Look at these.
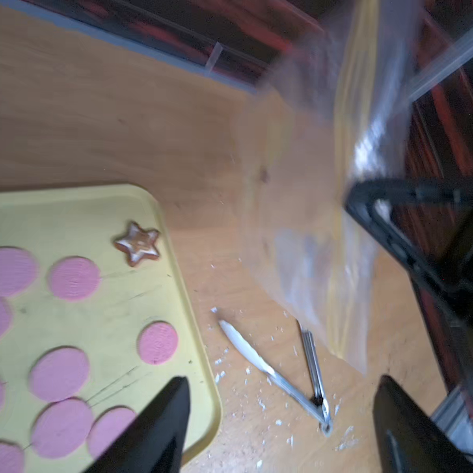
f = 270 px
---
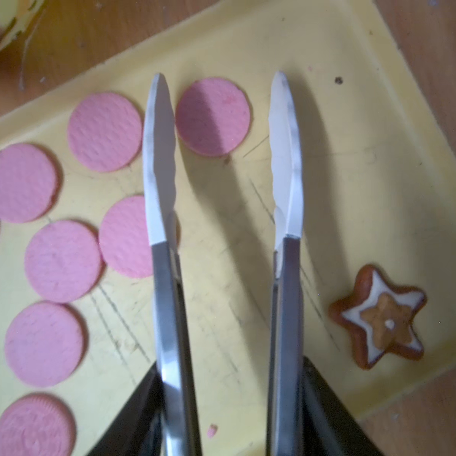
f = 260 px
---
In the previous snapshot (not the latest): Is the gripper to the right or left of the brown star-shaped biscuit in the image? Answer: right
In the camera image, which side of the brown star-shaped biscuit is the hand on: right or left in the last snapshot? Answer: left
